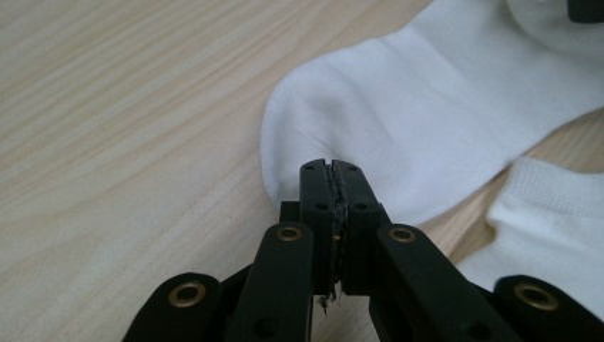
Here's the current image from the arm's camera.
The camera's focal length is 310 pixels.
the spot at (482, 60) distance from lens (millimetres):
145
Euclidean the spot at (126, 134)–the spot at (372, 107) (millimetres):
100
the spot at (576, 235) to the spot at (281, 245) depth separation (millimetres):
50
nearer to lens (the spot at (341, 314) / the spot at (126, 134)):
spot at (341, 314)
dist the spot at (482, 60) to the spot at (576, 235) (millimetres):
84
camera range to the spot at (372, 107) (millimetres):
116
